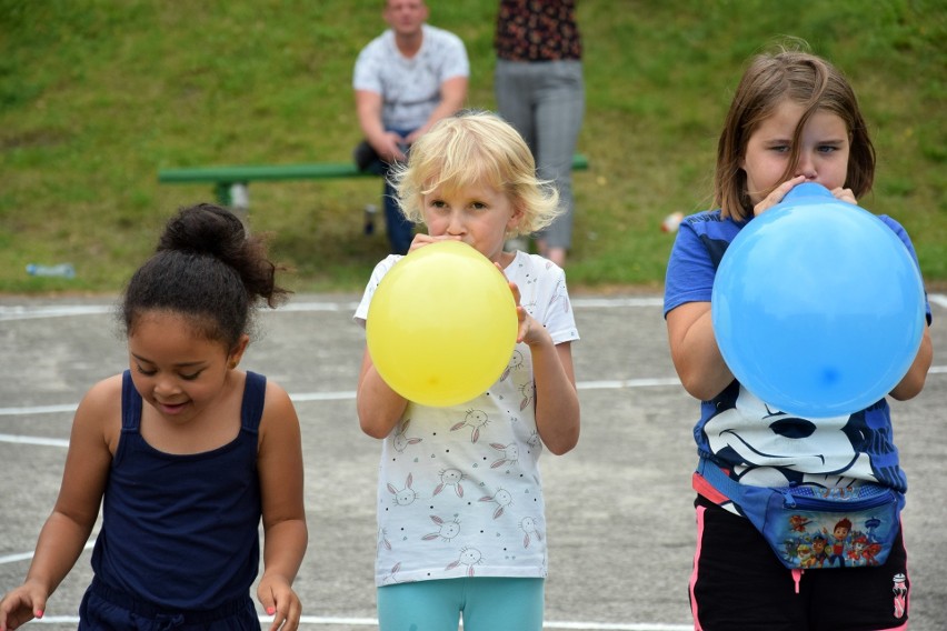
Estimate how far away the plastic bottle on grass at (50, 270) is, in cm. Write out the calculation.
Endpoints: (25, 271), (75, 271)
Real span: about 38.2 cm
Apparent span = 75 - 25 = 50 px
Focal length: about 1360 px
Distance = focal length * real span / apparent span = 1360 * 38.2 / 50 = 1039.0 cm
